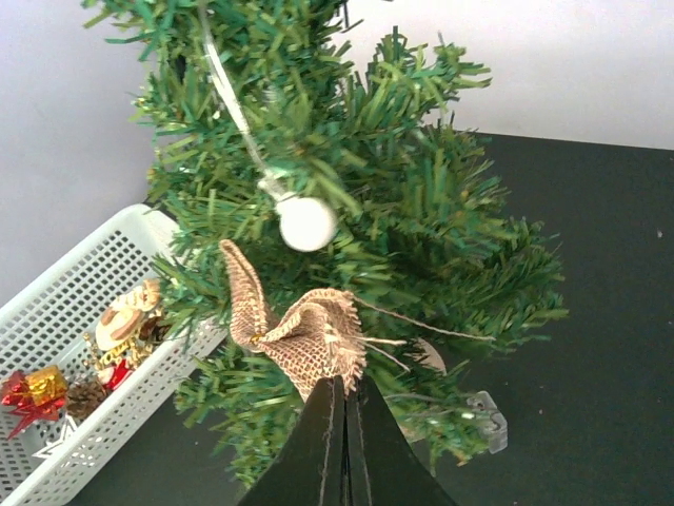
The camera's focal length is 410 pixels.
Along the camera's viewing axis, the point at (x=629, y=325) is 41 centimeters out.
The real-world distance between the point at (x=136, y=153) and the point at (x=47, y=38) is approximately 23 centimeters.
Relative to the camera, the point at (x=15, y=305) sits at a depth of 54 centimeters.
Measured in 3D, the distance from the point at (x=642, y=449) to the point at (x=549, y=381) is 9 centimeters.
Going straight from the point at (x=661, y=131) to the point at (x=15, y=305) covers 86 centimeters.
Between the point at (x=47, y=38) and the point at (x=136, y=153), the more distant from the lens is the point at (x=136, y=153).
